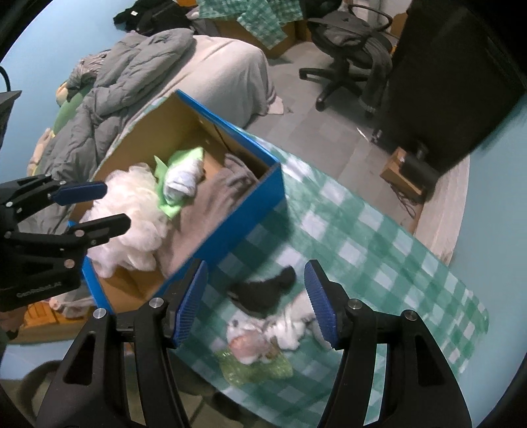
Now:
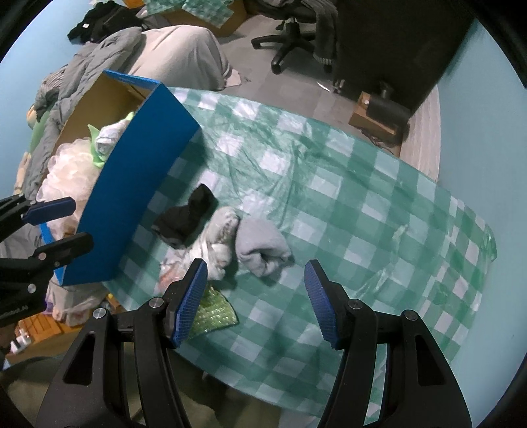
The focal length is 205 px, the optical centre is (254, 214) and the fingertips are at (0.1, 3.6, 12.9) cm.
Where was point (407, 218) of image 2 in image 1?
[432, 306]
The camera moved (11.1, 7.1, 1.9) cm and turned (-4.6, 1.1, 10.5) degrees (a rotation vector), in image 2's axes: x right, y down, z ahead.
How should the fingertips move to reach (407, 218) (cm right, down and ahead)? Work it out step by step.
Same point in image 1: (432, 306)
Lens distortion: too large to triangulate
Depth ≈ 19.8 cm
Right of the camera ≈ 18.6 cm
Down from the camera ≈ 0.5 cm
From the fingertips = (right, down, depth) - fingertips = (18.6, 0.5, 19.8) - (0.1, 3.6, 12.9) = (18.5, -3.1, 6.9) cm
Between the fingers? no
